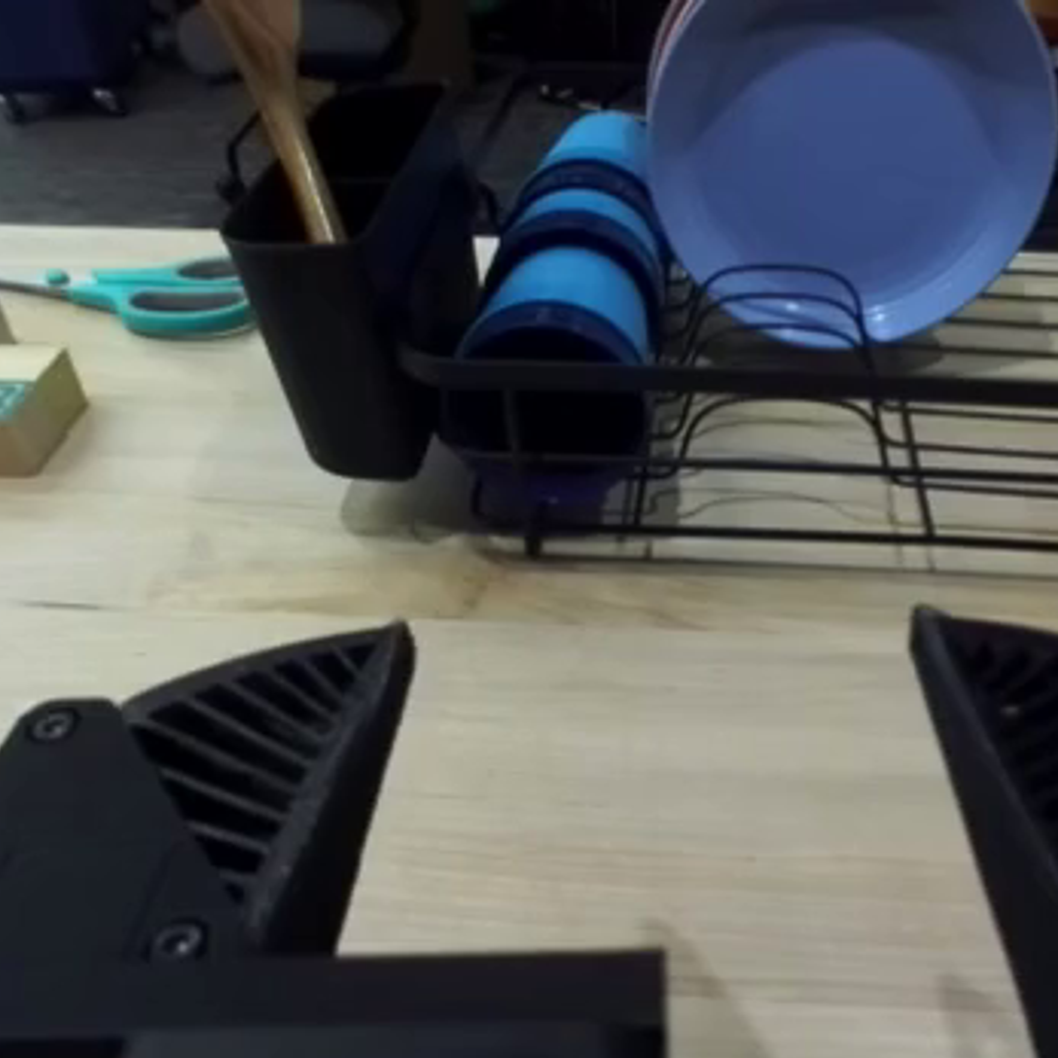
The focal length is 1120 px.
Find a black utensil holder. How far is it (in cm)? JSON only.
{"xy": [358, 291], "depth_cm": 35.8}
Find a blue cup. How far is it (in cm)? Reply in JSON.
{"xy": [571, 260], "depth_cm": 43.0}
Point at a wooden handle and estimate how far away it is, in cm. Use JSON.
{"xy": [272, 123], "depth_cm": 40.3}
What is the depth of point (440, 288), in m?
0.433
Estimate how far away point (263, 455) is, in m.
0.481
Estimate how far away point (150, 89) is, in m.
3.124
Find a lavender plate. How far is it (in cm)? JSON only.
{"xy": [846, 153], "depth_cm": 50.5}
